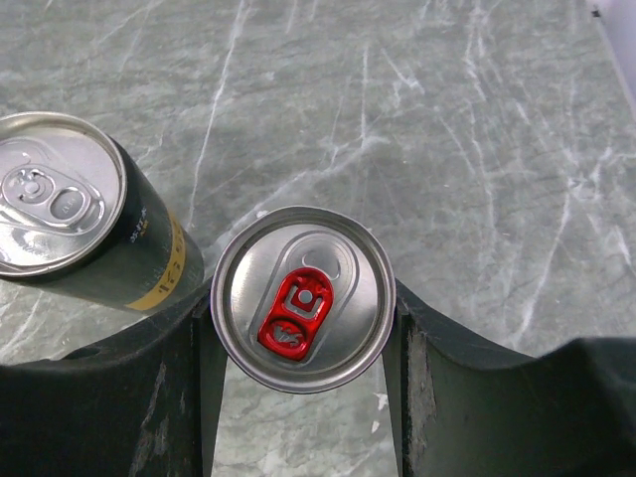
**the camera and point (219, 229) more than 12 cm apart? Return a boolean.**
True

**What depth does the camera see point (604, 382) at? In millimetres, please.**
The camera is 38 mm from point (604, 382).

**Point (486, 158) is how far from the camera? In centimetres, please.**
31.8 cm or so.

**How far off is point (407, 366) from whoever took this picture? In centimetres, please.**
10.0 cm, roughly.

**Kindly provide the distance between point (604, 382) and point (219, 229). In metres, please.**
Roughly 0.256 m in a straight line.

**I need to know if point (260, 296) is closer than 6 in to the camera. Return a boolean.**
True

